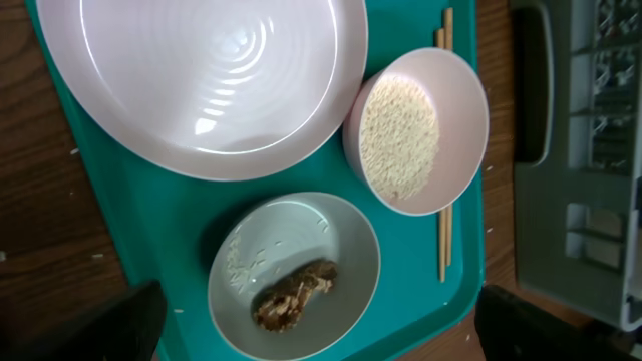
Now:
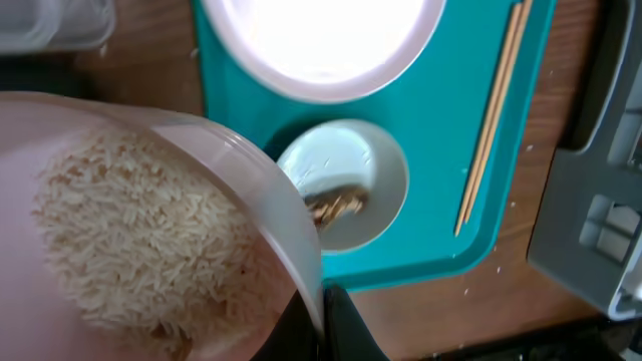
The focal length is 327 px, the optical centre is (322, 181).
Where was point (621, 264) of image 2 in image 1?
[618, 271]
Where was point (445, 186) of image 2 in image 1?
[417, 231]
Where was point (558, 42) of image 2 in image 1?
[486, 60]
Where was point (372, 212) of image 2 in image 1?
[346, 286]
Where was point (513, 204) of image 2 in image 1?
[489, 230]
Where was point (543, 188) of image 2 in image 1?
[512, 205]
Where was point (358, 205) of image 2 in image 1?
[327, 283]
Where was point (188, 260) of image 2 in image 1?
out of view
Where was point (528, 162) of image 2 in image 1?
[491, 184]
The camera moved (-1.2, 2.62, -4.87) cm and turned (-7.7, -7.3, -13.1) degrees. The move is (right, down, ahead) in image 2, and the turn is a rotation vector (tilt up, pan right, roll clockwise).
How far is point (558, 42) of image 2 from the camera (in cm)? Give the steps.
Match in image 1: (486, 60)
Lens distortion: small
With the camera's turn undone = (486, 60) rotated by (7.7, 7.3, 13.1) degrees = (586, 47)
Parallax in x = 586 − 558 = 28 px
Pixels from centre = 586 − 322 = 264 px
Depth = (focal length × move right − pixels from centre × move ahead) / parallax = (327 × (-1.2) − 264 × (-4.87)) / 28 = (-392.4 − (-1285.68)) / 28 = 893.28 / 28 = 31.9 cm
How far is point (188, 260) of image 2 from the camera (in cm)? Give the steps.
Match in image 1: out of view, so can't triangulate
Depth ≈ 11.0 cm
